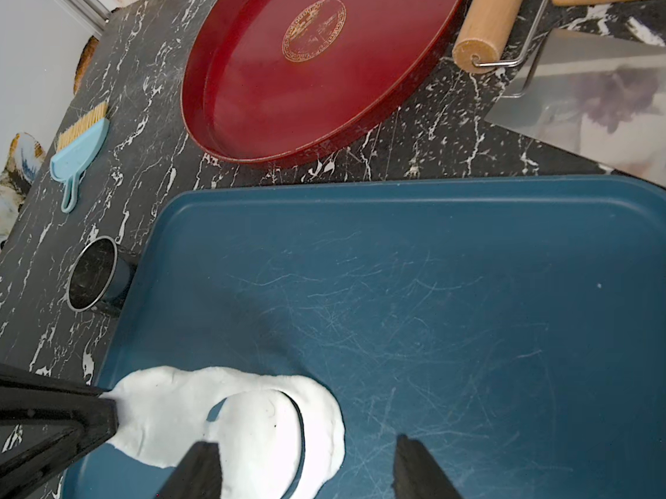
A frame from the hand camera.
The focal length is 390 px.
### Which half of the picture (right or left) would you mask so that the metal cup stays visible?
Right

### Does the left side of the frame lie nearer to the metal cup than the right side does?
Yes

